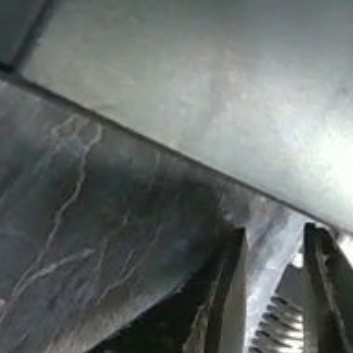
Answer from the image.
1. Which is at less depth: the ribbed grey plug at (278, 329) or the spot at (282, 44)?
spot at (282, 44)
2. Which is at less depth: the spot at (313, 236) or the spot at (342, 115)?
spot at (342, 115)
3. Which is at less depth: the spot at (195, 221) or the spot at (50, 149)?
spot at (50, 149)
4. Which is at less depth: the spot at (98, 282) or the spot at (256, 2)?
spot at (256, 2)
5. Estimate the distance that separates the spot at (256, 2) and the spot at (50, 149). [cm] Roughly is fine.
4
